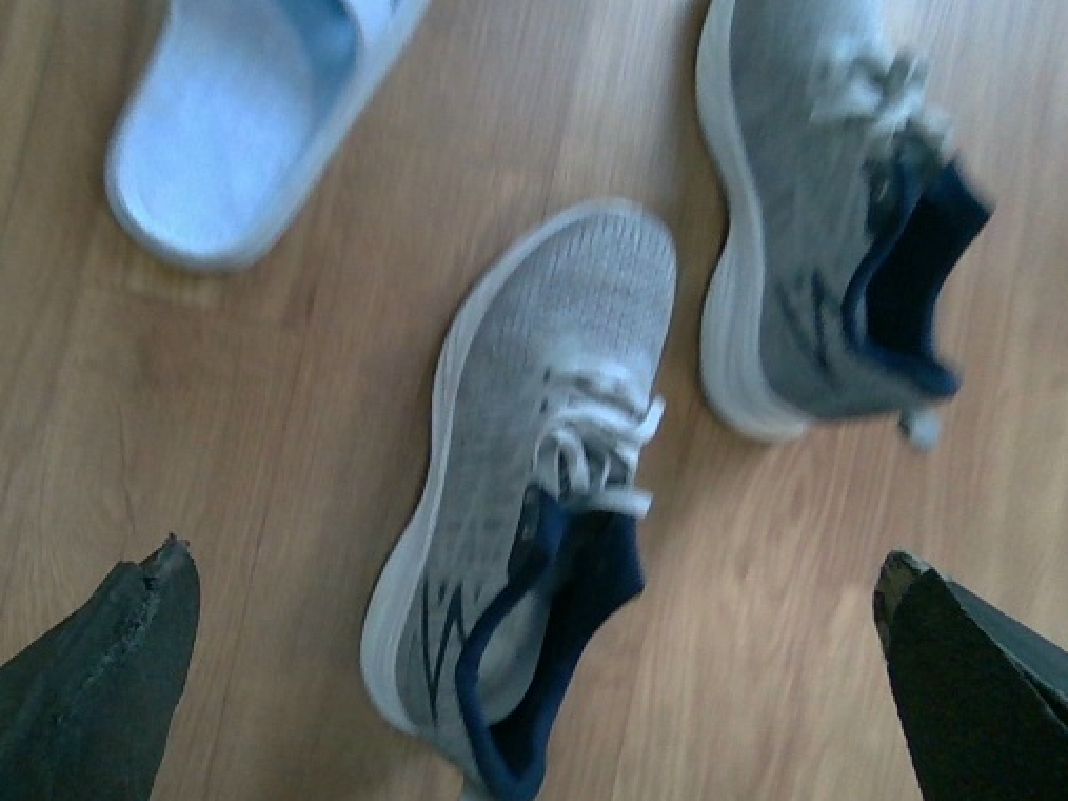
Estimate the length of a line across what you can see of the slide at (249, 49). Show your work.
Physical span ≈ 8.6 cm
Edge pixels: (165, 19), (371, 92)
Apparent span = sqrt((371 - 165)^2 + (92 - 19)^2) = 219 px
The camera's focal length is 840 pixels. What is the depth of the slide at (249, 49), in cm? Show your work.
Depth = focal length * physical span / apparent span = 840 * 8.6 / 219 = 33.0 cm
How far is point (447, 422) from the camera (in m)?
0.36
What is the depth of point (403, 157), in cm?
38.5
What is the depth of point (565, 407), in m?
0.32
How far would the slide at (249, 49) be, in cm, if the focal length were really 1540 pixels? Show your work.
Depth = focal length * physical span / apparent span = 1540 * 8.6 / 219 = 60.5 cm
